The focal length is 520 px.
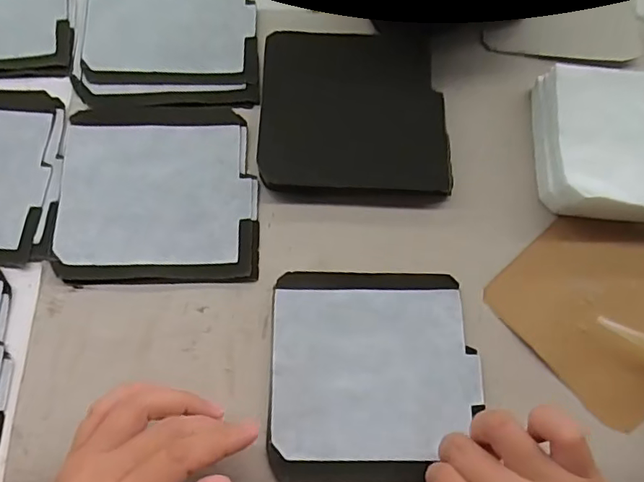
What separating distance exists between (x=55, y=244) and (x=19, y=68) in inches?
6.01

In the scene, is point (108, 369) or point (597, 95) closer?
point (108, 369)

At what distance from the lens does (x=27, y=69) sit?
1.329 feet

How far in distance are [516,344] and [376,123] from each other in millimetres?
187

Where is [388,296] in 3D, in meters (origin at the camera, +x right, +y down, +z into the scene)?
(0.045, 0.038, 0.354)

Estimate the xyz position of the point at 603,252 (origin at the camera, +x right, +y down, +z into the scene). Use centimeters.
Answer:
(20.0, 0.8, 37.1)

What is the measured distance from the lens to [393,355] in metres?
0.343

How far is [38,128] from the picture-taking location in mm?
390

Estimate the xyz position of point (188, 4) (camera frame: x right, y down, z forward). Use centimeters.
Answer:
(-11.0, -19.3, 42.7)

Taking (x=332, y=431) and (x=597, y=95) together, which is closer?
(x=332, y=431)

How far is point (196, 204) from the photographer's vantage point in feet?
1.230

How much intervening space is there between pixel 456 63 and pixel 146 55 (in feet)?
0.808

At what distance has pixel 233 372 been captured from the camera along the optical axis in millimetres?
342

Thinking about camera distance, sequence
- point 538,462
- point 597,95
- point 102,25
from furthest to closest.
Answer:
point 102,25 > point 597,95 > point 538,462

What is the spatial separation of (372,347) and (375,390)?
0.027 m

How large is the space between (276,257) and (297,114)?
108 mm

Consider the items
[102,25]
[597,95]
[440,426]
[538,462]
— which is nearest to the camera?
[538,462]

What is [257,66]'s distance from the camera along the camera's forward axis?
408 millimetres

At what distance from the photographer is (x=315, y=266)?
36.6 centimetres

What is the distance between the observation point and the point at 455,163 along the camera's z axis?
39.1 cm

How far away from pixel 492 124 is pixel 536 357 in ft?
0.579

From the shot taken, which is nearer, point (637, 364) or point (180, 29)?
point (637, 364)

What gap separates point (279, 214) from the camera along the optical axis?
0.378 m
